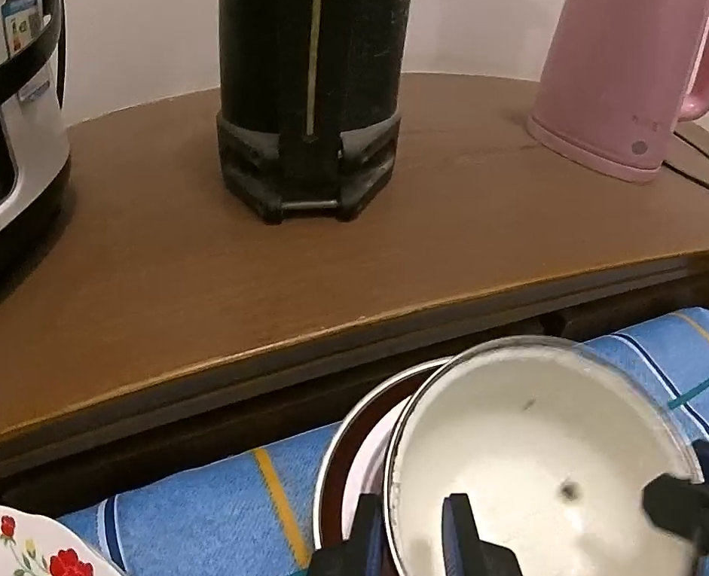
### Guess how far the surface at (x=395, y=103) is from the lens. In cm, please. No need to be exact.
23

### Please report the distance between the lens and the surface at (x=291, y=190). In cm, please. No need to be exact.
23

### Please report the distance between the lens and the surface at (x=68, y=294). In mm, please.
198

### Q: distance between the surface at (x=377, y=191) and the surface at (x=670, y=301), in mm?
231

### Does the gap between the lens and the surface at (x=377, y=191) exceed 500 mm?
no

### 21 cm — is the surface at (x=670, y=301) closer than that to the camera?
no

